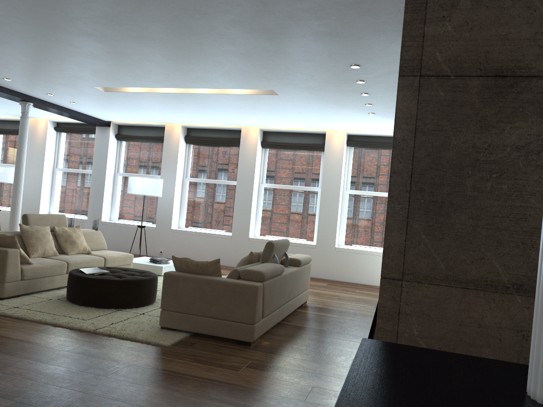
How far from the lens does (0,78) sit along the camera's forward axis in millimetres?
7484

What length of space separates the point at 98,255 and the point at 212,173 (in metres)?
4.07

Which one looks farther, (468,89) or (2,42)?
(2,42)

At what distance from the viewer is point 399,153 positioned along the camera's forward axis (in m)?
2.33

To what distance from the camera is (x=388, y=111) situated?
23.9ft

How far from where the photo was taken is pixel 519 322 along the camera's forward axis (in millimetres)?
2148

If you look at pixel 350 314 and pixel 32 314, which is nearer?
pixel 32 314

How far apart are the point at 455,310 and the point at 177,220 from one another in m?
9.04

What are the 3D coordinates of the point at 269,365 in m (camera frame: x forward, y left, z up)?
(3.96, 0.02, -1.36)

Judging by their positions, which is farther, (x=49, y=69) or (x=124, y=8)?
(x=49, y=69)

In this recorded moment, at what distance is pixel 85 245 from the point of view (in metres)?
7.05

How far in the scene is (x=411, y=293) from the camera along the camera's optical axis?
229cm

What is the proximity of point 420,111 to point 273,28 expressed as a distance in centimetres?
251

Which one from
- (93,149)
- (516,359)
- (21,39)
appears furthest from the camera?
(93,149)

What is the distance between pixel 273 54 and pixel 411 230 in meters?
3.41

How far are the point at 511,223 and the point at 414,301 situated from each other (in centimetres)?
58

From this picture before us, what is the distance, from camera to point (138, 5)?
4.15 metres

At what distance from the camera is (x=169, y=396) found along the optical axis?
3.14 meters

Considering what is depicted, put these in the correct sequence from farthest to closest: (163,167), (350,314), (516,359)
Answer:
(163,167) > (350,314) > (516,359)

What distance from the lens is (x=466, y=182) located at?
87.9 inches

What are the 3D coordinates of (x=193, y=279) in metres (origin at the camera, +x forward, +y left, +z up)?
(4.60, 0.76, -0.74)

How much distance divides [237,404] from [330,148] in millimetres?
7021

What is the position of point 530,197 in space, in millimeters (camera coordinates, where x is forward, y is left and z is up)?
(2154, -1186, 26)
